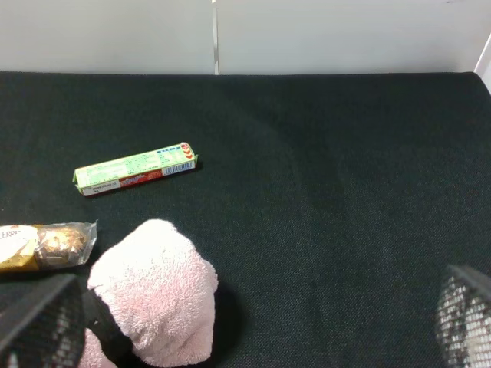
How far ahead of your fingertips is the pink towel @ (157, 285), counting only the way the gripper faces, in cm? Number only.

19.6

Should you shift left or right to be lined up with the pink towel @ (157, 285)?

left

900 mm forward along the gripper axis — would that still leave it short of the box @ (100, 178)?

no

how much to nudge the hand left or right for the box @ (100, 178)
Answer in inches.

6.2 to the left

